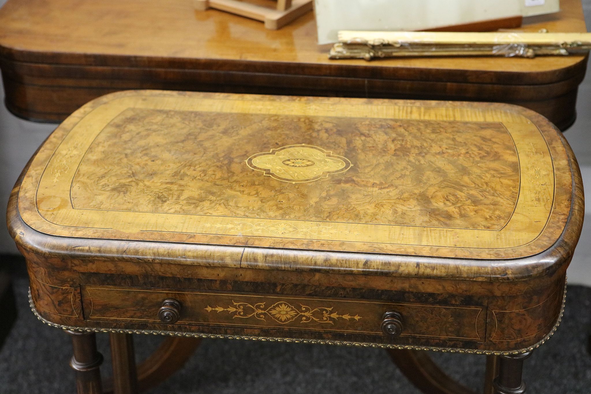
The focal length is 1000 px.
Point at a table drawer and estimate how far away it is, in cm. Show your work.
Location: (283, 312)
Edges: (82, 297), (484, 324)
Size in pixels = √((484 − 82)² + (324 − 297)²) = 403 px
Real size ≈ 43.0 cm
Depth = focal length × real size ÷ size in pixels = 1000 × 43.0 ÷ 403 = 106.7 cm
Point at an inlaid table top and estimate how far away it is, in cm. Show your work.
Location: (301, 222)
Edges: (11, 214), (578, 231)
Size in pixels = √((578 − 11)² + (231 − 214)²) = 567 px
Real size ≈ 61.2 cm
Depth = focal length × real size ÷ size in pixels = 1000 × 61.2 ÷ 567 = 107.9 cm
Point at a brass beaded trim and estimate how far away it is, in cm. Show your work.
Location: (314, 342)
Edges: (37, 317), (538, 346)
Size in pixels = √((538 − 37)² + (346 − 317)²) = 502 px
Real size ≈ 54.5 cm
Depth = focal length × real size ÷ size in pixels = 1000 × 54.5 ÷ 502 = 108.6 cm
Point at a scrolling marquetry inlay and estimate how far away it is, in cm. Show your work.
Location: (283, 312)
Edges: (205, 308), (360, 317)
Size in pixels = √((360 − 205)² + (317 − 308)²) = 155 px
Real size ≈ 16.6 cm
Depth = focal length × real size ÷ size in pixels = 1000 × 16.6 ÷ 155 = 107.1 cm
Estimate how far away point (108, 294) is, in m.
1.070
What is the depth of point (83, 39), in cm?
137.4
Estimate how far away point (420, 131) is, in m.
1.226
